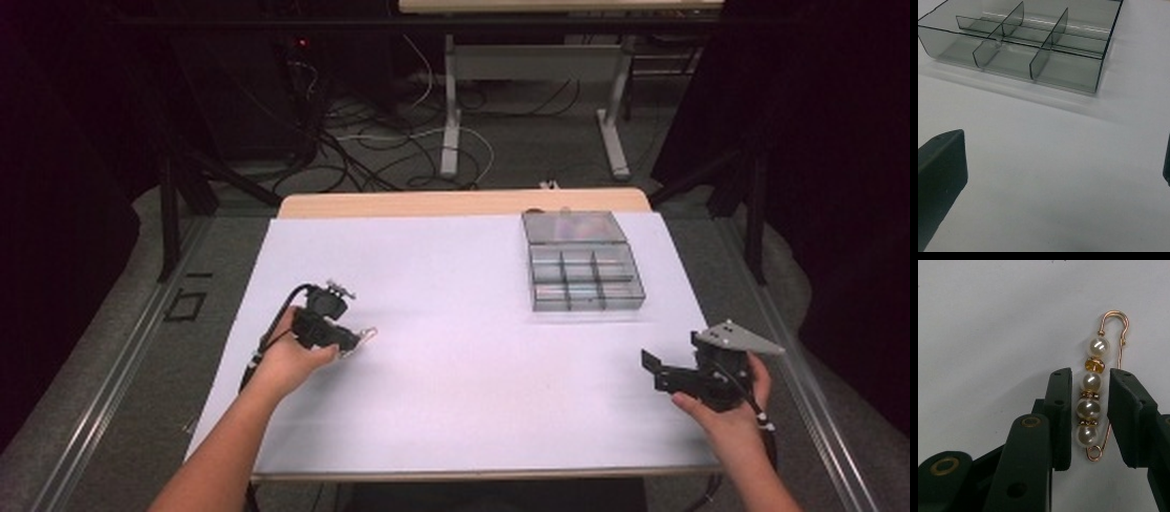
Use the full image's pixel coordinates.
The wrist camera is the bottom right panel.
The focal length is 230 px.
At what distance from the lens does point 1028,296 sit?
12.6 cm

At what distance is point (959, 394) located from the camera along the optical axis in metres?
0.125

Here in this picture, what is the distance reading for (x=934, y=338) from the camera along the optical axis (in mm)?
130

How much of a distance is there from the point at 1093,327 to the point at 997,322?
0.170 feet

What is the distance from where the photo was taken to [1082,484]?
113 millimetres

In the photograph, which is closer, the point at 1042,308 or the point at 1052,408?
the point at 1052,408

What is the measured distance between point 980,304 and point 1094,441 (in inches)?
3.71

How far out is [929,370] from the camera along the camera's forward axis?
0.129 meters

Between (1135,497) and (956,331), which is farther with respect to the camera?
(956,331)

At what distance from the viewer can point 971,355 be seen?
127 mm

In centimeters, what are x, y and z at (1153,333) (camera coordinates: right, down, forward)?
(5.8, -2.8, 11.5)

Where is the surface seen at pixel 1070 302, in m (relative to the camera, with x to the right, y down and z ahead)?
(0.015, -0.045, 0.122)

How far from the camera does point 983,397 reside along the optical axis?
0.123 metres

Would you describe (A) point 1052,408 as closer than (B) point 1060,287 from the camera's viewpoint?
Yes

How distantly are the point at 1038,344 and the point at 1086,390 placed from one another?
0.036 metres

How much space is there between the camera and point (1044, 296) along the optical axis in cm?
12.5

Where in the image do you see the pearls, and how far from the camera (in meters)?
(1089, 407), 0.109 meters

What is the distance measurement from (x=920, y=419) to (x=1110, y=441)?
9.8 centimetres
